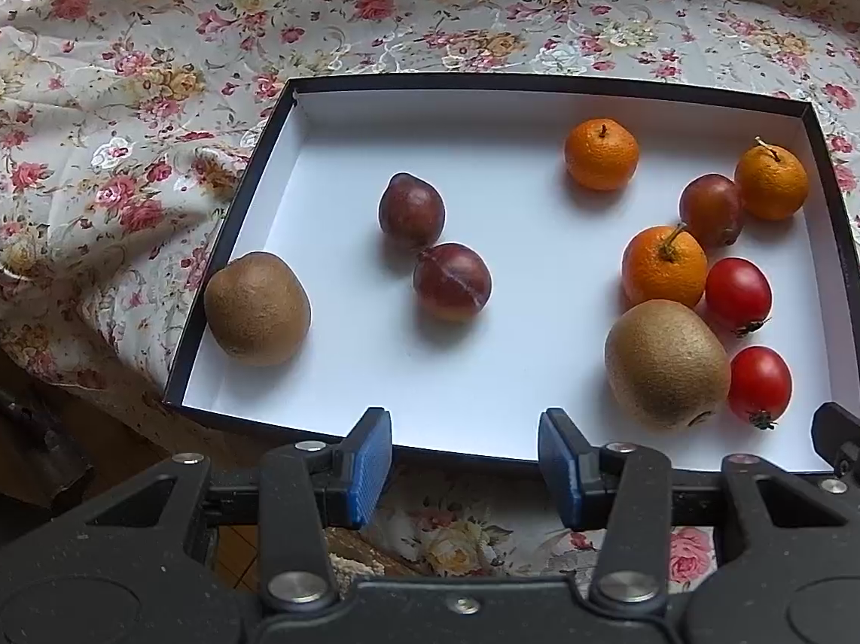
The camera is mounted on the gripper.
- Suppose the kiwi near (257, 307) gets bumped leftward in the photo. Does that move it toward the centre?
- no
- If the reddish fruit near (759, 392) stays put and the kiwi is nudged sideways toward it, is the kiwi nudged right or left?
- right
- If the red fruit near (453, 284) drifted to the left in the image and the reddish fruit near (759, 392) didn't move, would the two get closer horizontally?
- no
